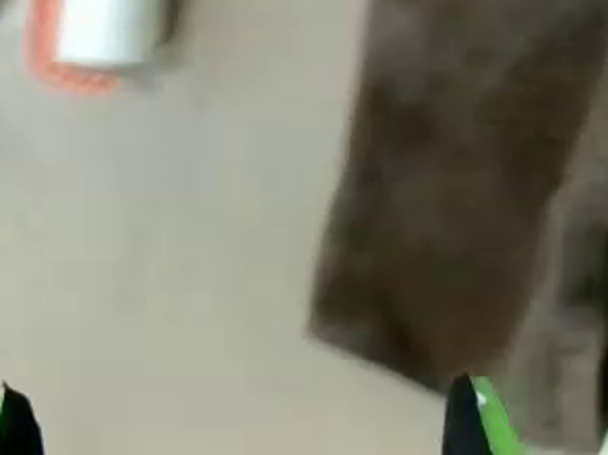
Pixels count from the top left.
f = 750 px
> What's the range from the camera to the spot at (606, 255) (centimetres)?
22.3 centimeters.
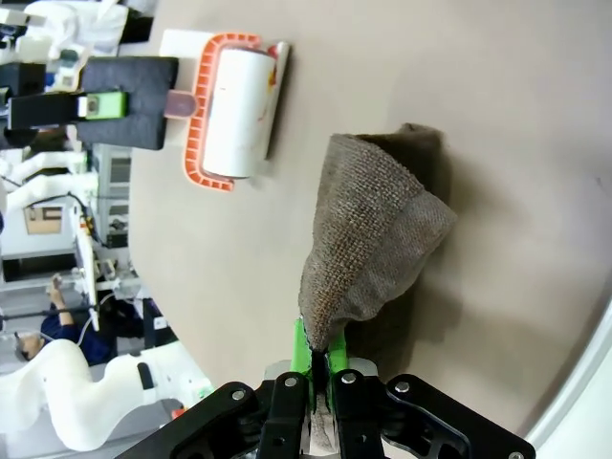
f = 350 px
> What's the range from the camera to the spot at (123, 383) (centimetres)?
55.5 centimeters.
